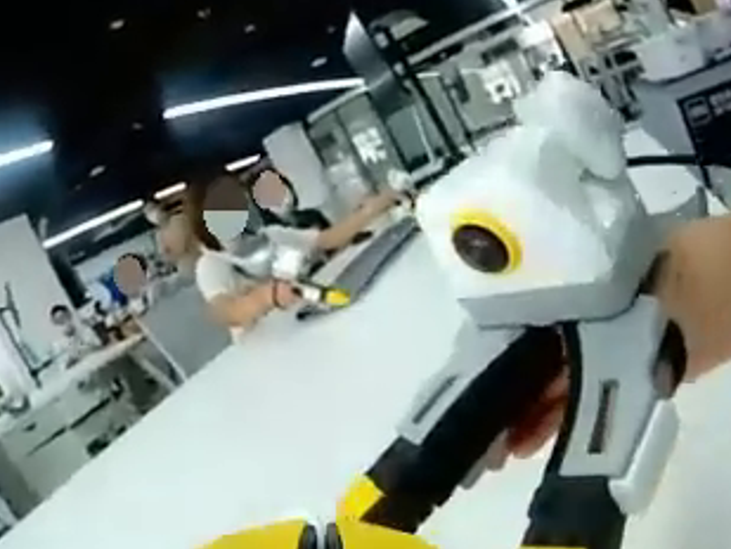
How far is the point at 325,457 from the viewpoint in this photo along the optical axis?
0.518 m

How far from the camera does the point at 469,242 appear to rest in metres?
0.176

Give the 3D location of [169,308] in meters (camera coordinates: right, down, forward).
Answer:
(-0.708, 0.121, 1.714)

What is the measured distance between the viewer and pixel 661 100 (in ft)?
7.791

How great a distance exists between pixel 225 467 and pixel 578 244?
1.884 feet

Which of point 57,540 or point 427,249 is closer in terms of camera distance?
point 57,540

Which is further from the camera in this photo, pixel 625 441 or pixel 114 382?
pixel 114 382

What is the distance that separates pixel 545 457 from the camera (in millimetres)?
357

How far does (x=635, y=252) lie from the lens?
16.0cm

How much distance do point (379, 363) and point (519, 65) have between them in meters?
5.188

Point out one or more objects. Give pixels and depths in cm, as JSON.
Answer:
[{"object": "table", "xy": [218, 448], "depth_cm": 67.1}]

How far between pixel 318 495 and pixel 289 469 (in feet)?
0.275

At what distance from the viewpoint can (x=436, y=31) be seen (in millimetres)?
4998

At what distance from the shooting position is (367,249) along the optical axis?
1500 millimetres

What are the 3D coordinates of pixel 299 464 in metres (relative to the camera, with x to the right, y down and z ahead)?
(-0.072, 0.213, 0.530)

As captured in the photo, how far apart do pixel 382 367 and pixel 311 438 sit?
154 mm

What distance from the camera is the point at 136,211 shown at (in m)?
4.921

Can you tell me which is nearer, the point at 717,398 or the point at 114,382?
the point at 717,398
